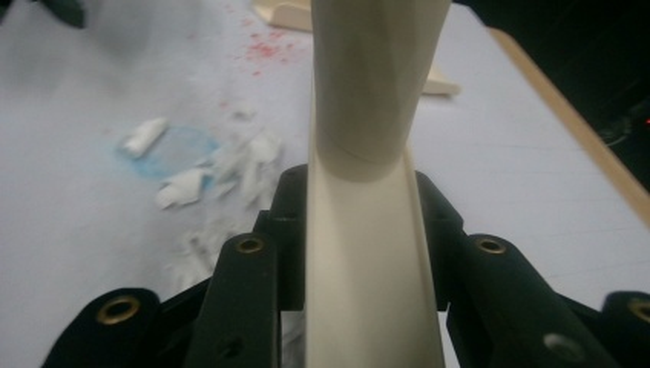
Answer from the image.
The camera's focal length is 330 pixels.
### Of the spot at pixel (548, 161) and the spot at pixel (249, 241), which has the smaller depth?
The spot at pixel (249, 241).

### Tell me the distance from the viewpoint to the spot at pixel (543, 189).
~28.3 centimeters.

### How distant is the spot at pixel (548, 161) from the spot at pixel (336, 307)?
~32.2 centimeters.

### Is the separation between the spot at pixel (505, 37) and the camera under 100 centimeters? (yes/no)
Yes.

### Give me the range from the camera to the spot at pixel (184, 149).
~19.3 centimeters.

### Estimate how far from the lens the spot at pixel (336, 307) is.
~6.9 centimeters.

